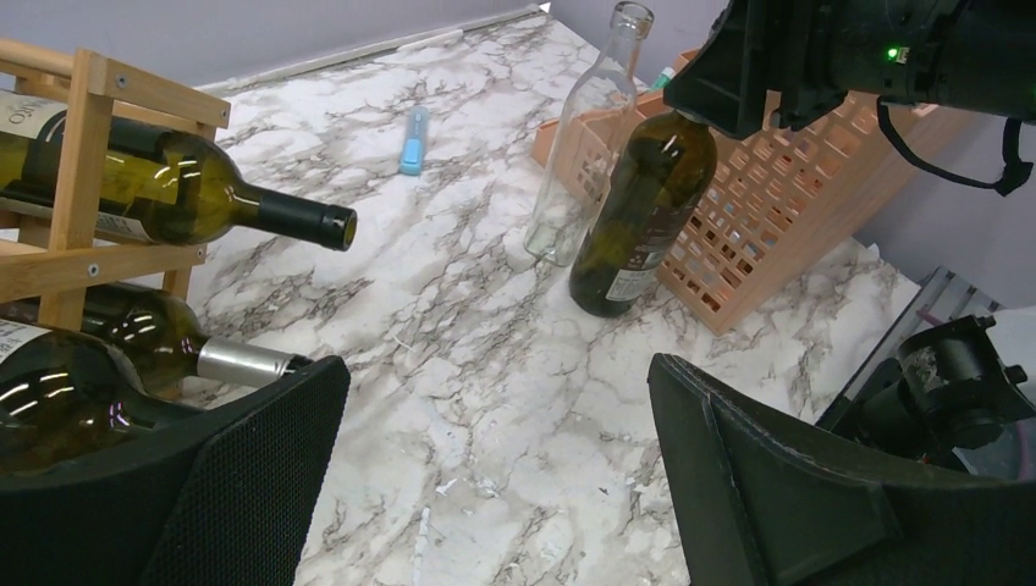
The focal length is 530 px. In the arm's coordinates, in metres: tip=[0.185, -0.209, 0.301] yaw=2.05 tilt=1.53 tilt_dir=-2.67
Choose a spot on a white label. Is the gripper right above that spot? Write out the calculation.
White label: at (631, 283)
Where the gripper would land: (432, 572)
Offset right in the picture ~ 0.155 m
Offset up in the picture ~ 0.233 m
Picture right, in the arm's axes = (cos(yaw), sin(yaw)) = (cos(2.05), sin(2.05)) = (-0.461, 0.887)
Picture up, in the arm's axes = (-sin(yaw), cos(yaw)) = (-0.887, -0.461)
Move = offset right * picture right + offset up * picture up = 0.155 * (-0.461, 0.887) + 0.233 * (-0.887, -0.461) = (-0.278, 0.030) m
Goal = tip + move = (0.185, -0.209) + (-0.278, 0.030) = (-0.093, -0.179) m
Distance to move = sqrt((-0.278)**2 + 0.030**2) = 0.280 m
Lined up (within 0.02 m)? 0.280 >= 0.02, so no
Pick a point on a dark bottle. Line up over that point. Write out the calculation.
Dark bottle: at (663, 171)
Where the gripper would land: (432, 572)
Offset right in the picture ~ 0.137 m
Offset up in the picture ~ 0.240 m
Picture right, in the arm's axes = (cos(yaw), sin(yaw)) = (cos(2.05), sin(2.05)) = (-0.461, 0.887)
Picture up, in the arm's axes = (-sin(yaw), cos(yaw)) = (-0.887, -0.461)
Move = offset right * picture right + offset up * picture up = 0.137 * (-0.461, 0.887) + 0.240 * (-0.887, -0.461) = (-0.276, 0.011) m
Goal = tip + move = (0.185, -0.209) + (-0.276, 0.011) = (-0.091, -0.198) m
Distance to move = sqrt((-0.276)**2 + 0.011**2) = 0.276 m
Lined up already (within 0.02 m)? 0.276 >= 0.02, so no
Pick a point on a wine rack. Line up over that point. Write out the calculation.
Wine rack: at (51, 261)
Where the gripper would land: (432, 572)
Offset right in the picture ~ -0.213 m
Offset up in the picture ~ 0.103 m
Picture right, in the arm's axes = (cos(yaw), sin(yaw)) = (cos(2.05), sin(2.05)) = (-0.461, 0.887)
Picture up, in the arm's axes = (-sin(yaw), cos(yaw)) = (-0.887, -0.461)
Move = offset right * picture right + offset up * picture up = -0.213 * (-0.461, 0.887) + 0.103 * (-0.887, -0.461) = (0.007, -0.236) m
Goal = tip + move = (0.185, -0.209) + (0.007, -0.236) = (0.192, -0.445) m
Distance to move = sqrt(0.007**2 + (-0.236)**2) = 0.236 m
Lined up already (within 0.02 m)? 0.236 >= 0.02, so no
